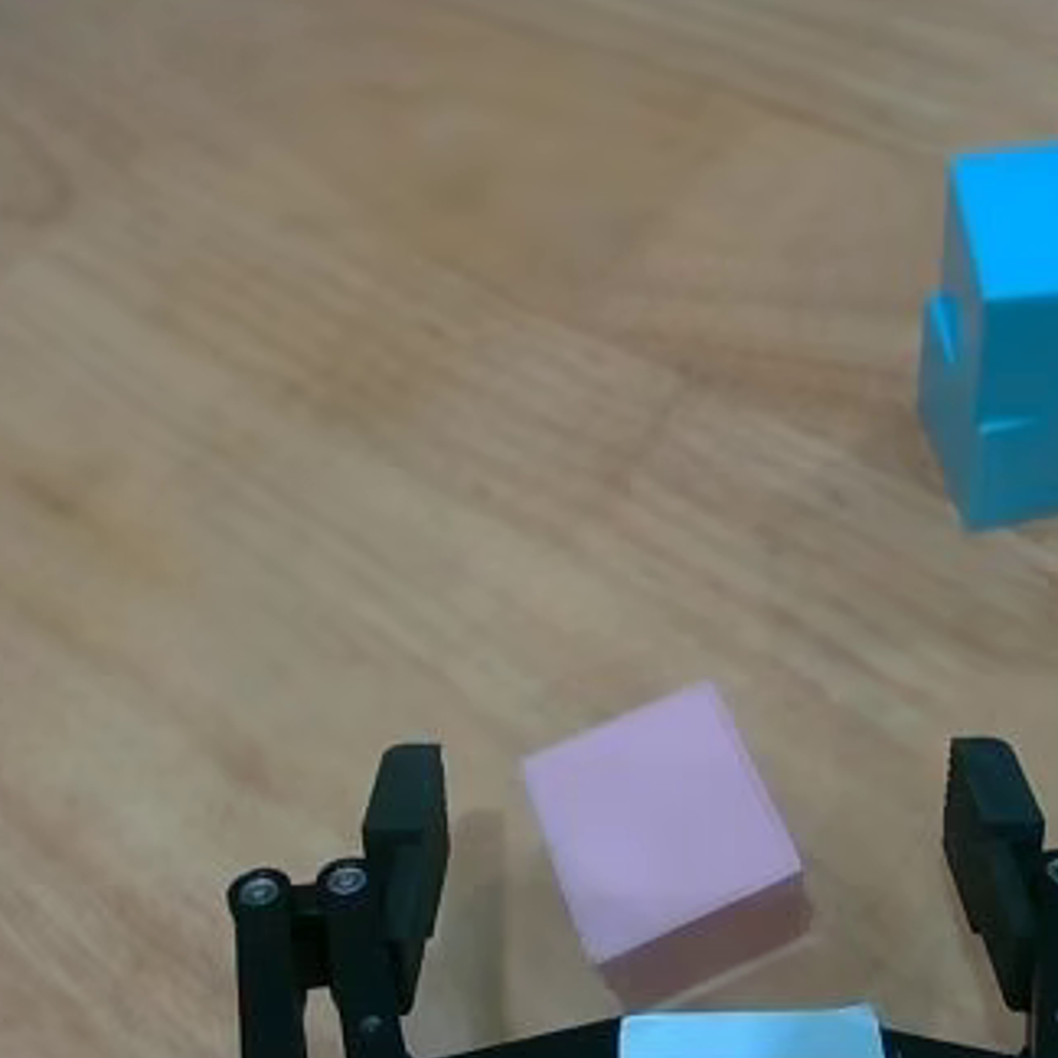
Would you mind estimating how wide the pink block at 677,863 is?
Around 1.2 in

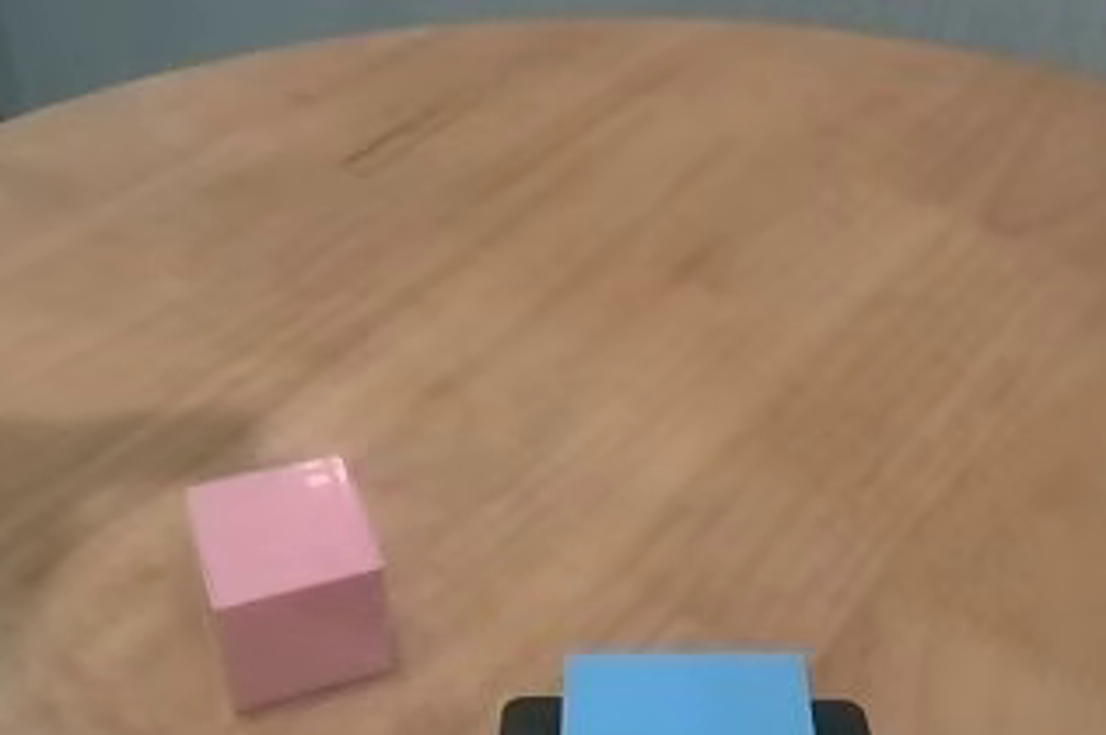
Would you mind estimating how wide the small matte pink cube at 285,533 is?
Around 1.2 in

